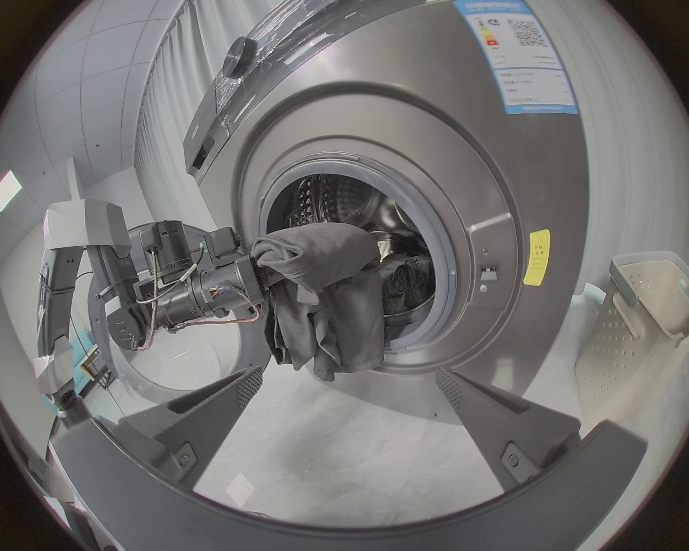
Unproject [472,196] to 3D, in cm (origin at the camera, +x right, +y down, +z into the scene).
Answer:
(10.7, -6.6, 13.3)

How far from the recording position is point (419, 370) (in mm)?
292

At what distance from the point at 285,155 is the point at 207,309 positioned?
205 millimetres

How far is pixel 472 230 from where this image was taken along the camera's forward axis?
0.15m

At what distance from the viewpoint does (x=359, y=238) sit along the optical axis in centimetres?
23.2

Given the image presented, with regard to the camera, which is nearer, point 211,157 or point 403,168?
point 403,168

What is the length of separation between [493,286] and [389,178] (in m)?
0.15

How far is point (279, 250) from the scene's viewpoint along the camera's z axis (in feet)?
0.59

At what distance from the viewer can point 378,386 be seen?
1.321ft

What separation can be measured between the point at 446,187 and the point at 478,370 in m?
0.26

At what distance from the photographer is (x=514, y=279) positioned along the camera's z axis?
5.64 inches

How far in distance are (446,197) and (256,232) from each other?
304 millimetres

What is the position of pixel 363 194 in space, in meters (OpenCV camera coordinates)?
(0.048, -0.215, 0.476)

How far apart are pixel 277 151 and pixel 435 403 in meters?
0.53

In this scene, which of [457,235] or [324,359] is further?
[324,359]

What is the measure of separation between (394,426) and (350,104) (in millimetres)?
657

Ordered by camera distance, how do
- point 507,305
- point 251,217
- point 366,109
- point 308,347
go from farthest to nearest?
point 251,217
point 308,347
point 507,305
point 366,109

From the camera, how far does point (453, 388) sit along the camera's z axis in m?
0.08

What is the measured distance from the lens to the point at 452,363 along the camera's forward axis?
24.3 centimetres

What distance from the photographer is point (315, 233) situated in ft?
0.67

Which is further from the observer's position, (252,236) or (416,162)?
(252,236)

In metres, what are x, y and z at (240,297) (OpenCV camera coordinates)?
(-0.118, 0.026, 0.191)

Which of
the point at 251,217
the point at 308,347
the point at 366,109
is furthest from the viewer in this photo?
the point at 251,217
